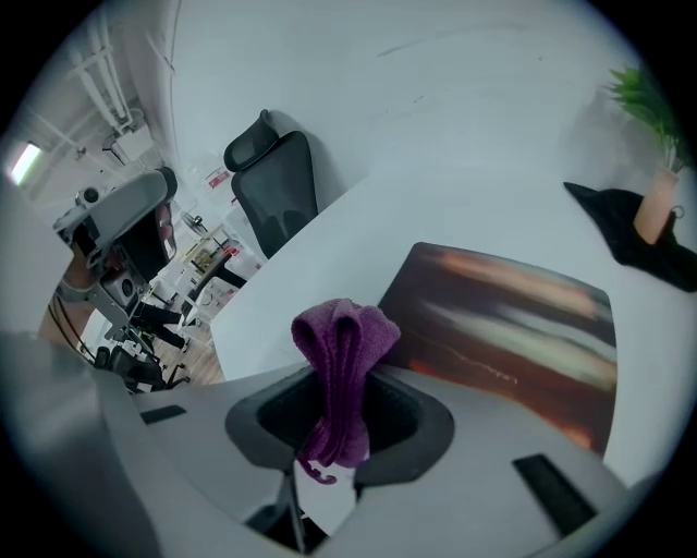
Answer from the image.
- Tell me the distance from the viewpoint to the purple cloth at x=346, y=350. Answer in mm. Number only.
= 87
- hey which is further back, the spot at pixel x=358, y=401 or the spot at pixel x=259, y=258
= spot at pixel x=259, y=258
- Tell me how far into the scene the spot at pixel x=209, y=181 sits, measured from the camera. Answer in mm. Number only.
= 875
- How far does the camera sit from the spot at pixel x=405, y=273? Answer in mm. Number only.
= 174
